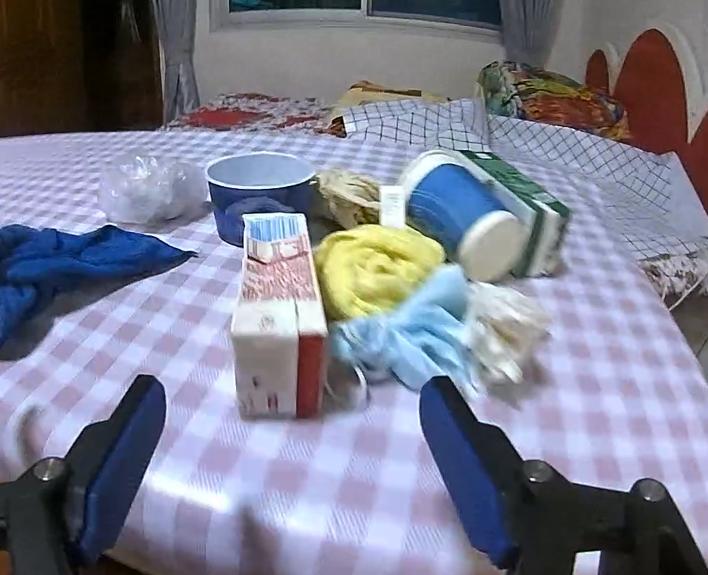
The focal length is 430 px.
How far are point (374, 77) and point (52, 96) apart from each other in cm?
206.4

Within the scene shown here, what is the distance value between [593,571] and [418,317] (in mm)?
146

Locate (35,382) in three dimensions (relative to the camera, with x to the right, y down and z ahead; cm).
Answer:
(-16.3, 5.2, 17.7)

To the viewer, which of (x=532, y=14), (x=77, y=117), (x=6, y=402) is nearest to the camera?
(x=6, y=402)

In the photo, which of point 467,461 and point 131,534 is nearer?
point 467,461

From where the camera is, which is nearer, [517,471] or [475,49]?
[517,471]

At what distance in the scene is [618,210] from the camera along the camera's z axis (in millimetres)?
1073

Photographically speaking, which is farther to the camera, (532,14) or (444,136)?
(532,14)

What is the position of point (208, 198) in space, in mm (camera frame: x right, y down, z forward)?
(-133, -82, 376)

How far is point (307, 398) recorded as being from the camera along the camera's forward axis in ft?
0.588

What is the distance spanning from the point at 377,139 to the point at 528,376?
1135 millimetres

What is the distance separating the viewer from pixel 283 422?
0.598 feet

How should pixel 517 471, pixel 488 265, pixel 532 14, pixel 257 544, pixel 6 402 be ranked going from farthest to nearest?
pixel 532 14, pixel 488 265, pixel 6 402, pixel 257 544, pixel 517 471

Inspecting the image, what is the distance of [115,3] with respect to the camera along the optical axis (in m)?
2.173

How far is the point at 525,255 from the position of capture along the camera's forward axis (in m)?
0.291

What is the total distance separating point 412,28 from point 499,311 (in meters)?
2.328

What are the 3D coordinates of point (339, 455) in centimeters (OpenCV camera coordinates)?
(-0.5, 7.0, 17.0)

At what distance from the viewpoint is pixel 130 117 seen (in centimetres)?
267.4

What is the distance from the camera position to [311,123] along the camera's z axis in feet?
5.187

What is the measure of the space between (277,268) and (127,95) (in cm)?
317.3

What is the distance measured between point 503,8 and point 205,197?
220.5cm

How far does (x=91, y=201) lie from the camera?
366mm

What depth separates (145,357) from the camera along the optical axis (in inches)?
8.06
